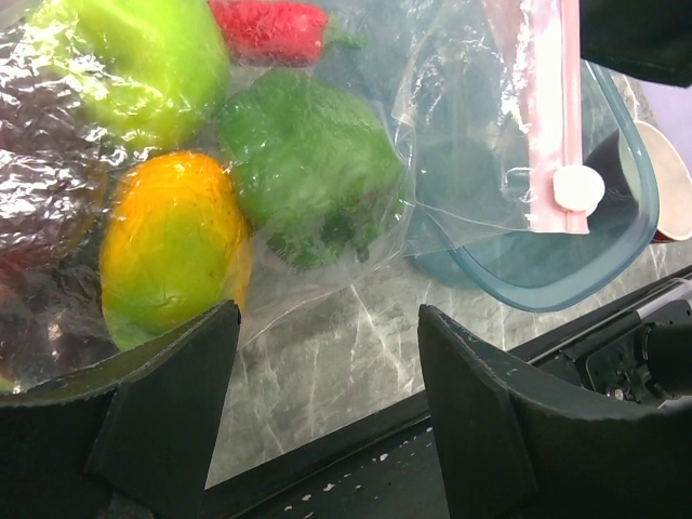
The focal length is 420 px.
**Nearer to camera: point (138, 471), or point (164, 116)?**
Point (138, 471).

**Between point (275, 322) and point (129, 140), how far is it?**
12.8 cm.

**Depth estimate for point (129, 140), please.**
14.6 cm.

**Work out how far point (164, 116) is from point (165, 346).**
9.3 cm.

